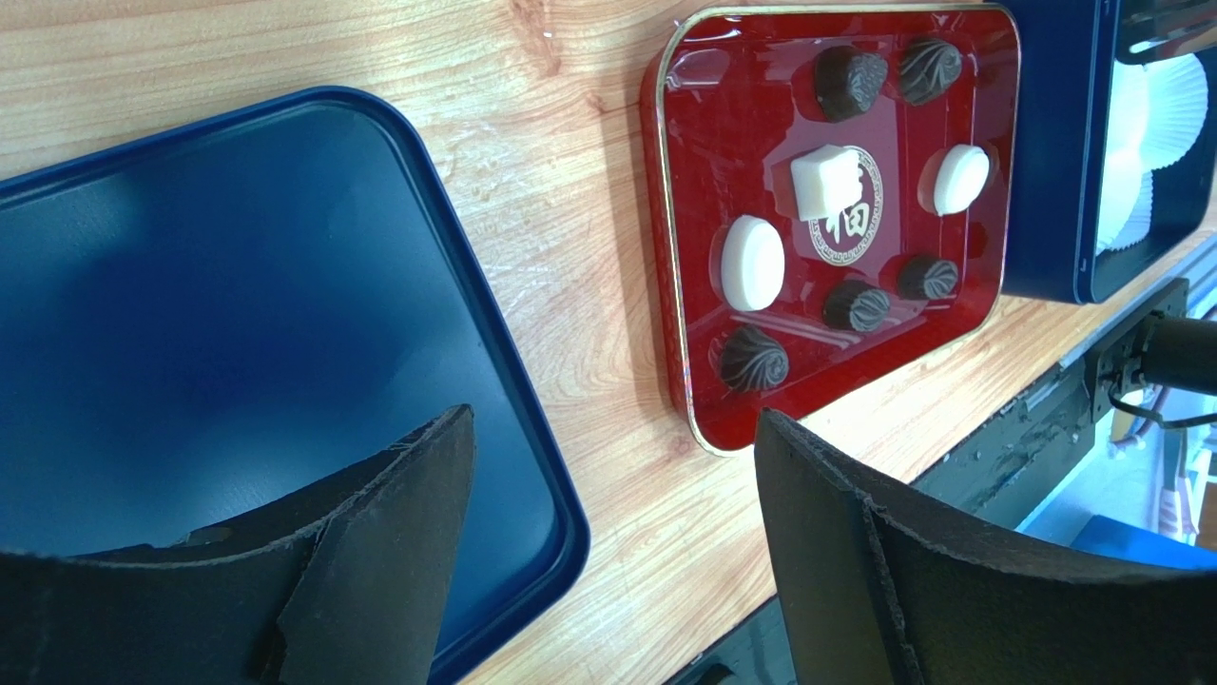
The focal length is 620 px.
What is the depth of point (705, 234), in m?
0.247
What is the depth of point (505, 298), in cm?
20.7
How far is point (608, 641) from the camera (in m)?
0.268
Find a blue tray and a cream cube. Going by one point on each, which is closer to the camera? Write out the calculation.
Blue tray: at (251, 320), depth ~ 16.5 cm
Cream cube: at (825, 172), depth ~ 25.8 cm
Compare the depths: 16.5 < 25.8
Answer: blue tray
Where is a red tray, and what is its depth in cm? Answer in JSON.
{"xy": [733, 120], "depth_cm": 24.3}
